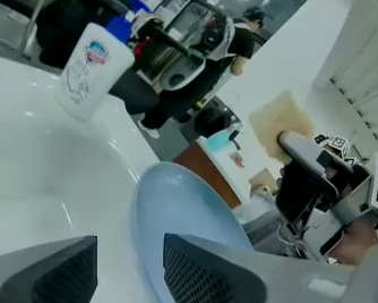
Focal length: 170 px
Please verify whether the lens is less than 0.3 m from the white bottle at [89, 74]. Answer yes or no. yes
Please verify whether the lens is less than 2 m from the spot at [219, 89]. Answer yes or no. no
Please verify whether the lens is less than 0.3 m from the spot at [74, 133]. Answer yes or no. yes
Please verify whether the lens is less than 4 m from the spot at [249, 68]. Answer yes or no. yes
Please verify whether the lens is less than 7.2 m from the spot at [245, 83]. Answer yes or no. yes
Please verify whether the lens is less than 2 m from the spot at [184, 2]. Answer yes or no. no
